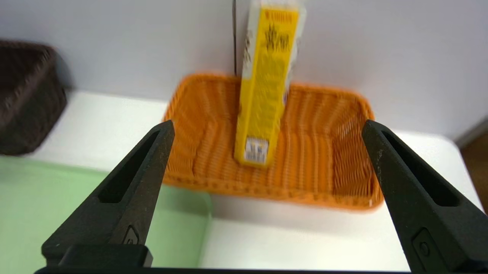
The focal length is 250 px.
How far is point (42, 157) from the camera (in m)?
0.408
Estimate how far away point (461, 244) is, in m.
0.061
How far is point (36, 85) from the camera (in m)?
0.371
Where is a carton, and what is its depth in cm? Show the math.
Pixel: (267, 88)
Edges: (241, 77), (288, 85)
Apparent span = √((288 - 241)² + (85 - 77)²) = 48 px
Physical span ≈ 5.8 cm
Distance from the camera = focal length × physical span / apparent span = 250 × 5.8 / 48 = 30.2 cm
